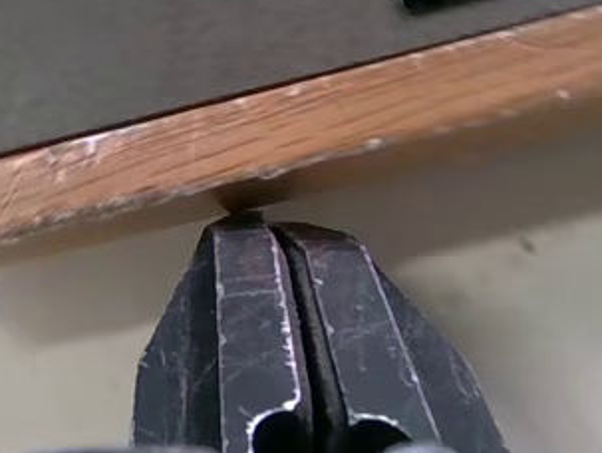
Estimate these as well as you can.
How much larger is the depth of the spot at pixel (68, 344) than that of the spot at pixel (225, 324) in inches?
1.8 inches
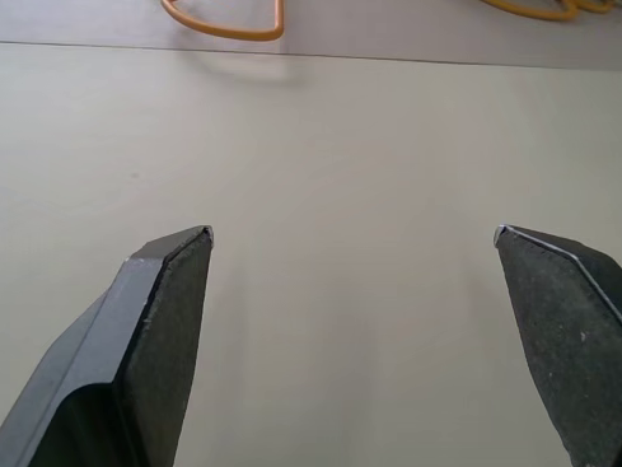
How much larger is the depth of the spot at pixel (556, 27) than that of the spot at pixel (335, 430) in inches?
5.5 inches
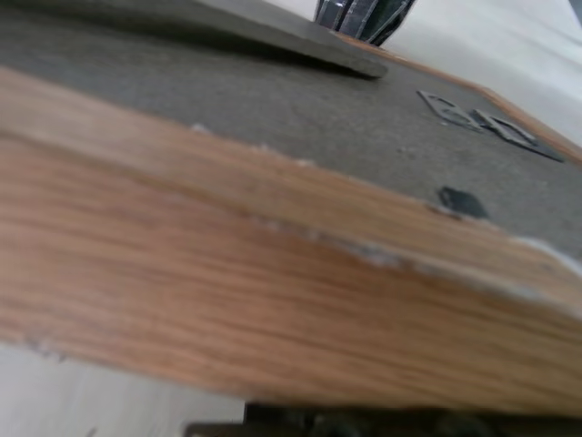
How much larger is the depth of the spot at pixel (268, 123) than that of the spot at pixel (453, 289) in inches?
0.9 inches
